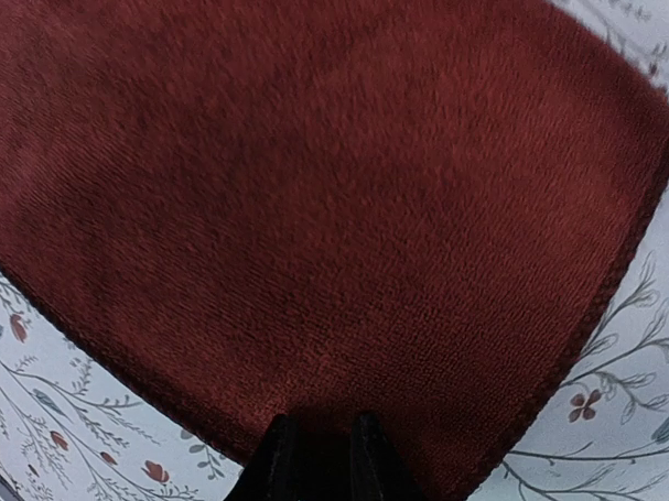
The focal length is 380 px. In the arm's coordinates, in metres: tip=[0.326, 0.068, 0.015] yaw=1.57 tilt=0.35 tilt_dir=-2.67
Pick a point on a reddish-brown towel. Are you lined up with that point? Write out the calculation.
Reddish-brown towel: pixel (322, 198)
Where the gripper would land: (323, 425)
Error right in the image ≈ 0.001 m
Error up in the image ≈ 0.061 m
Image right, in the arm's axes = (cos(yaw), sin(yaw)) = (cos(1.57), sin(1.57)) = (0.001, 1.000)
Image up, in the arm's axes = (-sin(yaw), cos(yaw)) = (-1.000, 0.001)
Move = error right · image right + error up · image up = 0.001 · (0.001, 1.000) + 0.061 · (-1.000, 0.001) = (-0.061, 0.001) m
New position = tip + move = (0.326, 0.068) + (-0.061, 0.001) = (0.265, 0.069) m
Distance to move = √((-0.061)² + 0.001²) = 0.061 m
Lined up (within 0.02 m)? 0.061 ≥ 0.02, so no
